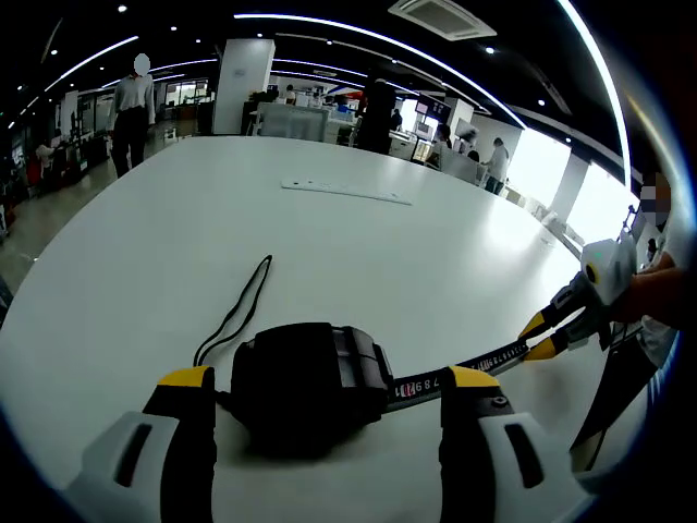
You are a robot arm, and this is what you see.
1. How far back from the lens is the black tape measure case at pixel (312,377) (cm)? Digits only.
8.1
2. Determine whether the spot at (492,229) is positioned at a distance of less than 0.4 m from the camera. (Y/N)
N
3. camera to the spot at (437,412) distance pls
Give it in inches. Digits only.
5.8
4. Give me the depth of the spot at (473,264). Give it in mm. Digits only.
355
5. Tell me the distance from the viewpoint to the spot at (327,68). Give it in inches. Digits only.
183.9
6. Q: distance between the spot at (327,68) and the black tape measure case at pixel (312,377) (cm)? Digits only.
723.4
